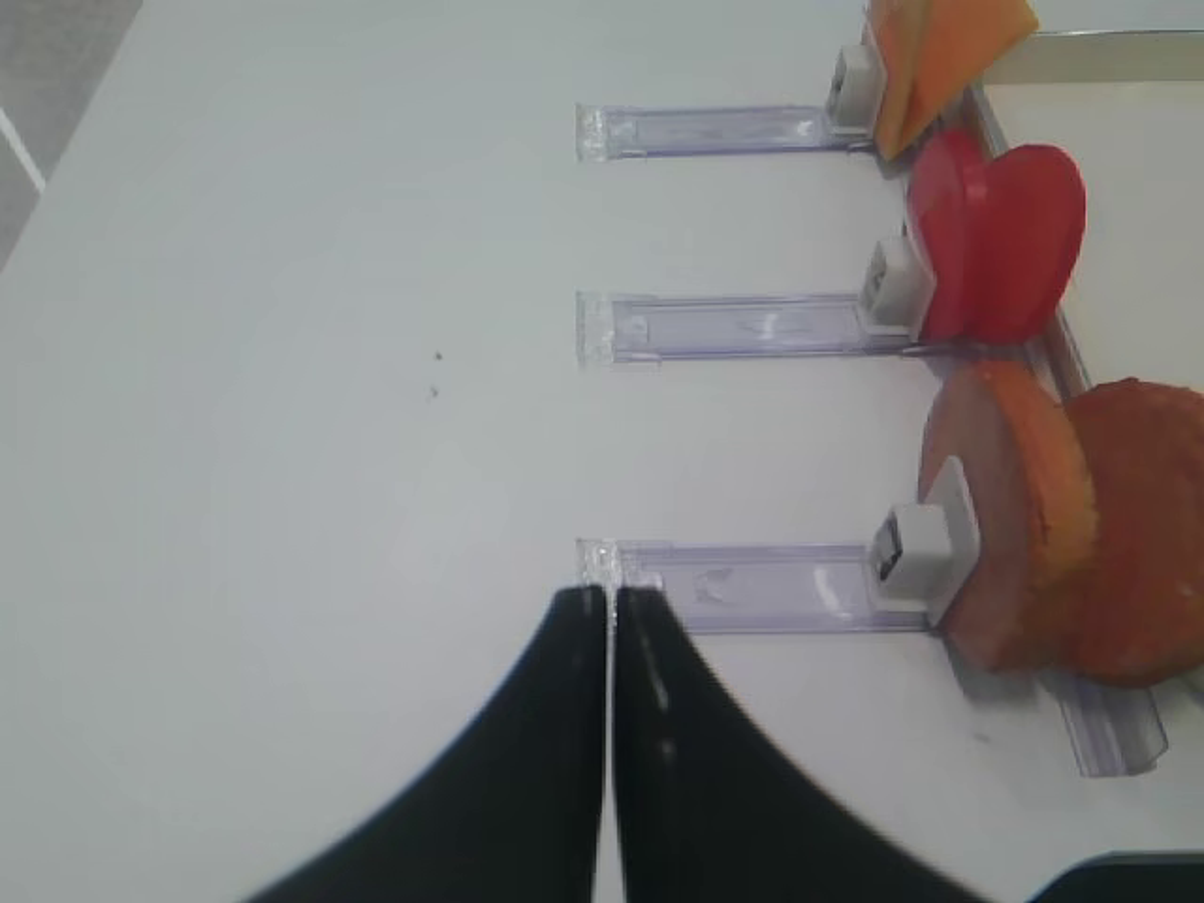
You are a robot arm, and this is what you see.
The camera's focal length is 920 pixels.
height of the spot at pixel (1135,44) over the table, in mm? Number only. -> 24
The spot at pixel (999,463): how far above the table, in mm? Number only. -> 84
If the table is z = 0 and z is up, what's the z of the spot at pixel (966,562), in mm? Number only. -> 49
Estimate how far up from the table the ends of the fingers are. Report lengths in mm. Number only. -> 200
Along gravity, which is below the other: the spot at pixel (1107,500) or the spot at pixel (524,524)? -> spot at pixel (524,524)
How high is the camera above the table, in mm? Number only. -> 314
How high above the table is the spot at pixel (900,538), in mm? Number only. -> 41
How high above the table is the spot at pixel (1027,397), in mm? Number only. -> 96
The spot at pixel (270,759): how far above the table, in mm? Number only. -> 0
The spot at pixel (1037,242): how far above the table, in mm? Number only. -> 70
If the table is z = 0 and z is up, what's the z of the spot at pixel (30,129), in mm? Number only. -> 16
